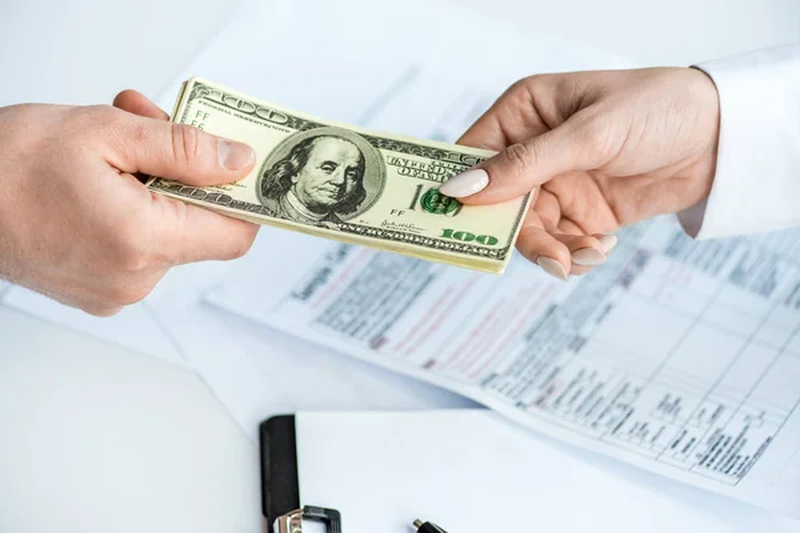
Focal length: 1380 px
How long is the hundred dollar bill at 346,181 physically?
=> 15.0 centimetres.
What's the distance from my viewpoint to the hundred dollar bill at 346,181?
=> 57.5 centimetres.
